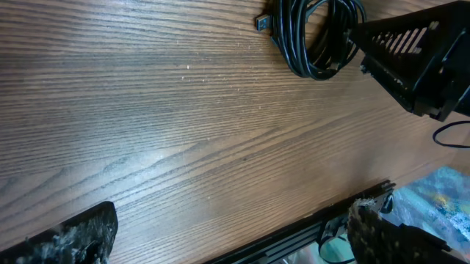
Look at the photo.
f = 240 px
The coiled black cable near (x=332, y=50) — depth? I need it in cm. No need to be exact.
27 cm
